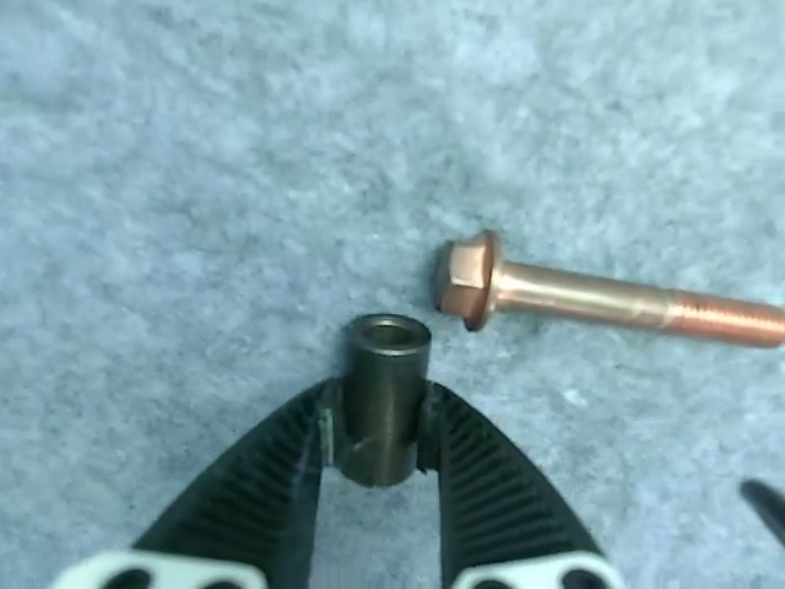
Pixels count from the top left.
Judging by the image, how wide do you think the dark sleeve at (386,382) is? Use inches. Digits only.
0.6
Estimate the camera's range to the copper bolt at (589,298). Use inches. Digits only.
4.3
Distance of the dark sleeve at (386,382) from the lens? Use inches. Digits only.
4.2
